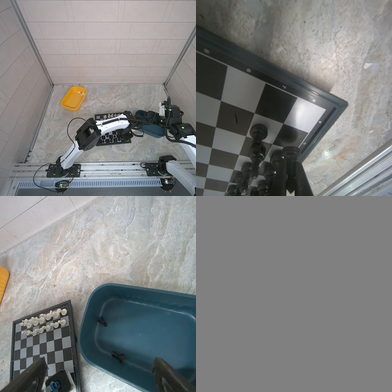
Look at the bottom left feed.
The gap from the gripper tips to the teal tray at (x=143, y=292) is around 17.7 centimeters.
